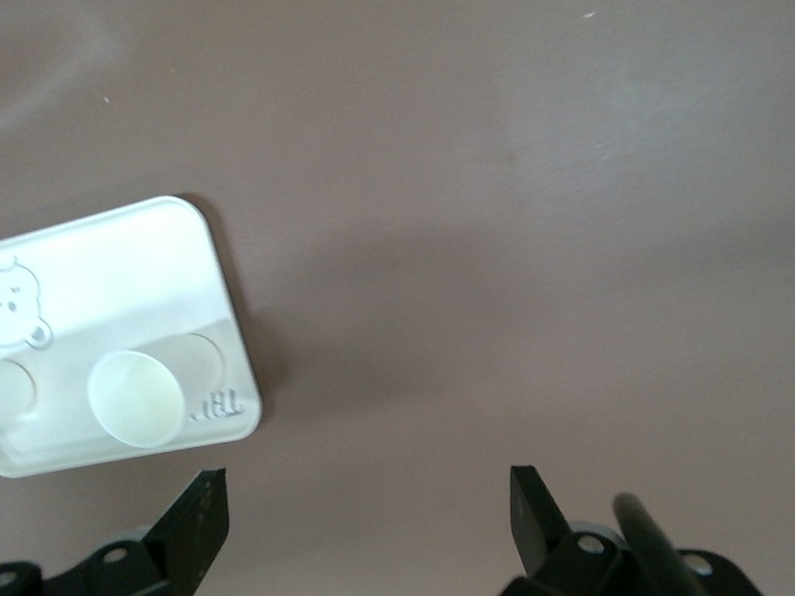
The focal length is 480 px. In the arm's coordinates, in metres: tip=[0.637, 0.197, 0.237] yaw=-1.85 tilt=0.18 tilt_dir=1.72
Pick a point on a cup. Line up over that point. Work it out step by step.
Cup: at (138, 397)
Going straight down, the gripper lands at: (432, 318)
Gap right in the picture ≈ -0.214 m
Gap up in the picture ≈ -0.049 m
Picture right, in the arm's axes = (cos(yaw), sin(yaw)) = (cos(-1.85), sin(-1.85)) = (-0.276, -0.961)
Picture up, in the arm's axes = (-sin(yaw), cos(yaw)) = (0.961, -0.276)
Move = gap right * picture right + gap up * picture up = -0.214 * (-0.276, -0.961) + (-0.049) * (0.961, -0.276) = (0.012, 0.219) m
Target = tip + move = (0.637, 0.197) + (0.012, 0.219) = (0.649, 0.416) m
Length of the move = sqrt(0.012^2 + 0.219^2) = 0.219 m
Lined up before the move (within 0.02 m)? 0.219 >= 0.02, so no
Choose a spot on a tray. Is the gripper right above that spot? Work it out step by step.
Tray: at (138, 261)
Going straight down, the gripper lands at: (432, 318)
Gap right in the picture ≈ -0.254 m
Gap up in the picture ≈ 0.047 m
Picture right, in the arm's axes = (cos(yaw), sin(yaw)) = (cos(-1.85), sin(-1.85)) = (-0.276, -0.961)
Picture up, in the arm's axes = (-sin(yaw), cos(yaw)) = (0.961, -0.276)
Move = gap right * picture right + gap up * picture up = -0.254 * (-0.276, -0.961) + 0.047 * (0.961, -0.276) = (0.115, 0.231) m
Target = tip + move = (0.637, 0.197) + (0.115, 0.231) = (0.752, 0.428) m
Length of the move = sqrt(0.115^2 + 0.231^2) = 0.258 m
Lined up (within 0.02 m)? 0.258 >= 0.02, so no
